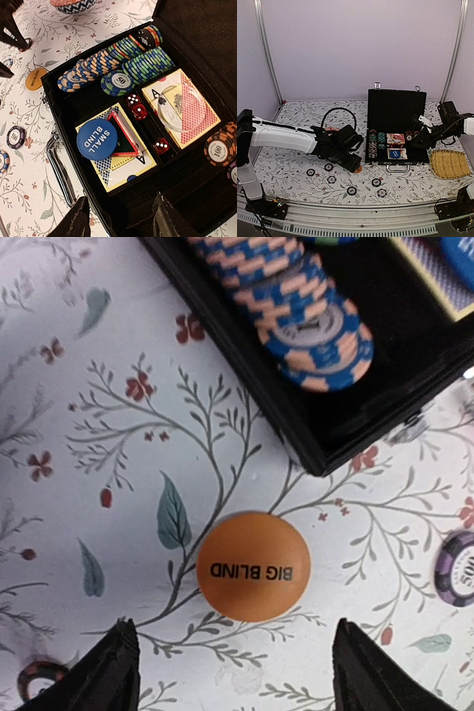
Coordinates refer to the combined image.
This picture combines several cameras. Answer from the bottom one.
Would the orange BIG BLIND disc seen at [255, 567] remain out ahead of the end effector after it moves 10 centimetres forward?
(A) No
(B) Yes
(A) No
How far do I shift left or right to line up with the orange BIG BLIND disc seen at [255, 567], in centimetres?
Right by 0.8 centimetres
